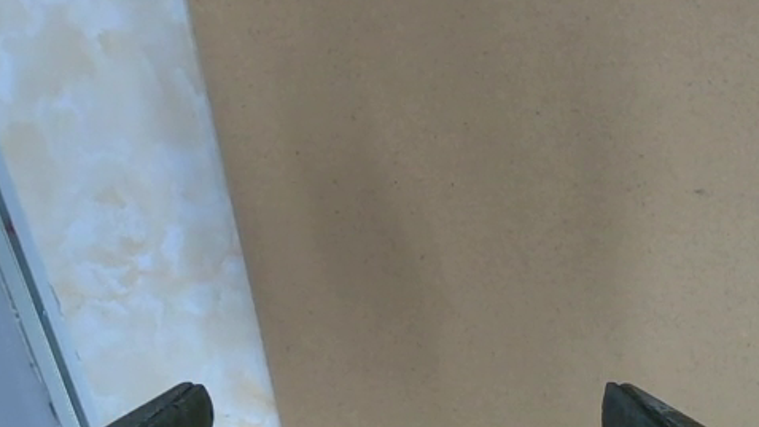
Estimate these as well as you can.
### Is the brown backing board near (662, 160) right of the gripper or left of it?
Should be right.

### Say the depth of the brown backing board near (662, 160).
Somewhere near 21.2 centimeters.

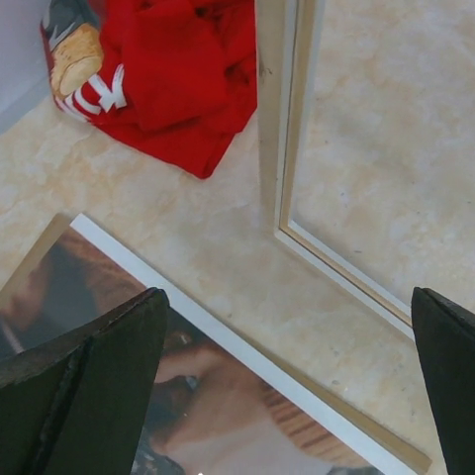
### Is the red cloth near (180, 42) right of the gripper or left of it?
Should be left.

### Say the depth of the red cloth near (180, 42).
Somewhere near 36.9 centimeters.

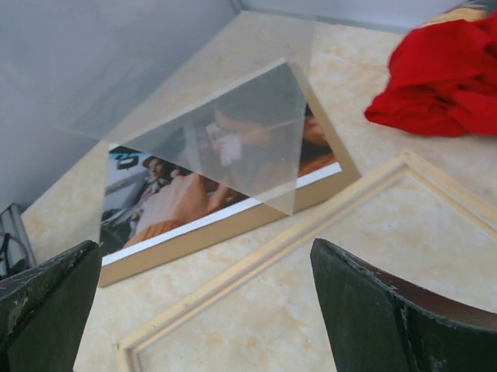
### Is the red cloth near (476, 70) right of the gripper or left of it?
Should be right.

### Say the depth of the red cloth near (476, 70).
Somewhere near 38.6 centimeters.

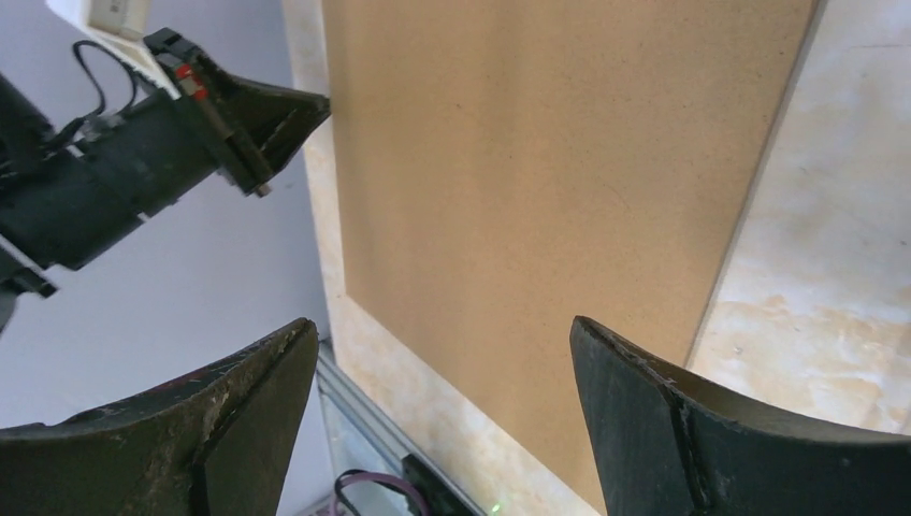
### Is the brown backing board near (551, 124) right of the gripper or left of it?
Should be right.

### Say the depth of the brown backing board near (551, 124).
Somewhere near 21.5 centimeters.

